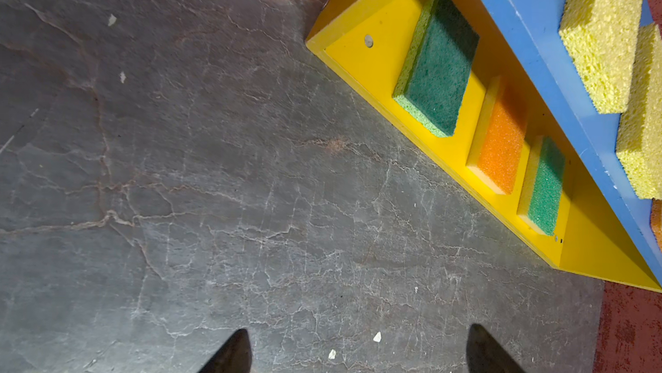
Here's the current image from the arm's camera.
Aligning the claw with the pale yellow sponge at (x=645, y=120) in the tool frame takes twenty-two centimetres right and two centimetres up.
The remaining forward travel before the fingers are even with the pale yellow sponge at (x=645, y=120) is fifteen centimetres.
